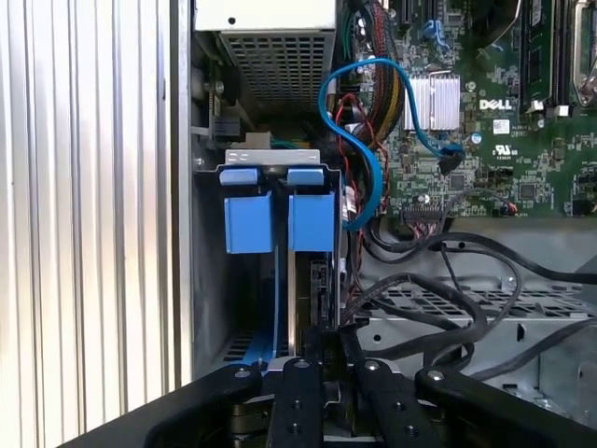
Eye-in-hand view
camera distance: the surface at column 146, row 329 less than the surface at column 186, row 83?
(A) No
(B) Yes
A
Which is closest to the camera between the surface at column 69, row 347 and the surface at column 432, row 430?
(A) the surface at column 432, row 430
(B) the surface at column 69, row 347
A
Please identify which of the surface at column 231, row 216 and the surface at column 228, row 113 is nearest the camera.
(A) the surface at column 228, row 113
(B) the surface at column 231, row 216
B
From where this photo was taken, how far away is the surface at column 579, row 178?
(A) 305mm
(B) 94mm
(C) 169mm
A
